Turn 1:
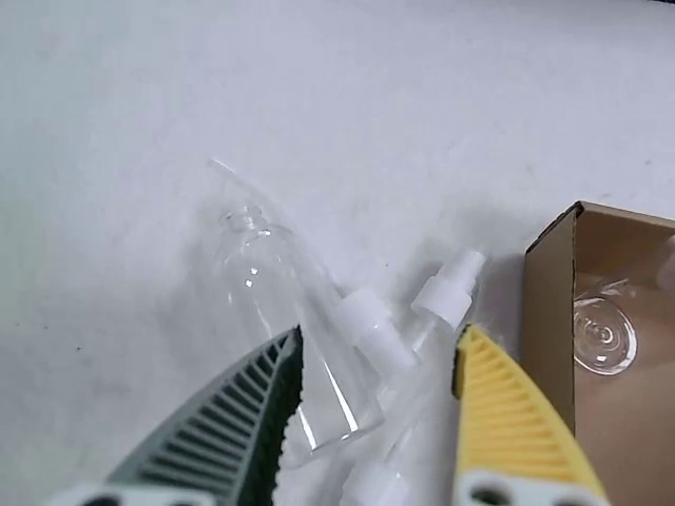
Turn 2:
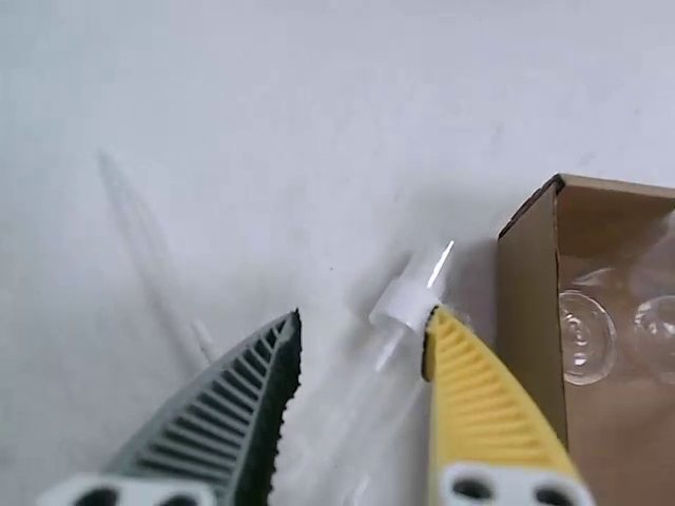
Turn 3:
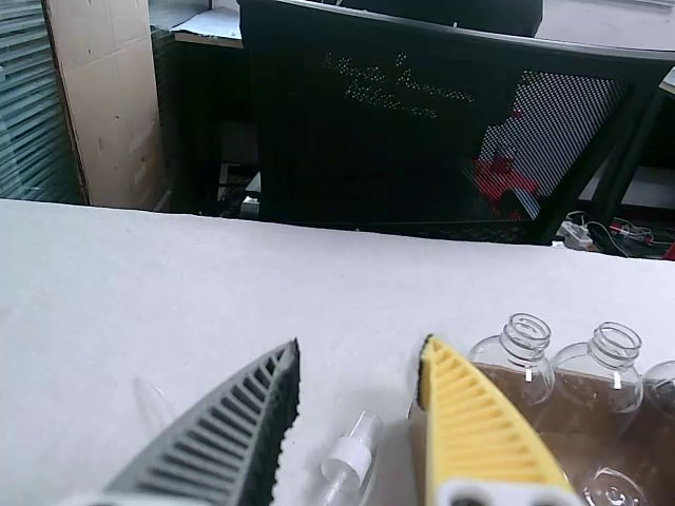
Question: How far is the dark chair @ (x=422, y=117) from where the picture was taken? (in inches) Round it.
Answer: 23 inches.

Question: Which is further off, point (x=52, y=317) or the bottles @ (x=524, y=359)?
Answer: Point (x=52, y=317).

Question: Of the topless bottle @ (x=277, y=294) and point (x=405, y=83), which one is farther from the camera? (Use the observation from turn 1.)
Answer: Point (x=405, y=83).

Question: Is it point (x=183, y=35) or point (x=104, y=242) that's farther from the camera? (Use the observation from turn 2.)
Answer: Point (x=183, y=35).

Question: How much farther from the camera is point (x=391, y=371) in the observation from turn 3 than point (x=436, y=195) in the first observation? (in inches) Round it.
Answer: 3 inches.

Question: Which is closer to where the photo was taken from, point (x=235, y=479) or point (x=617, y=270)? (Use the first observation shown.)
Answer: Point (x=235, y=479).

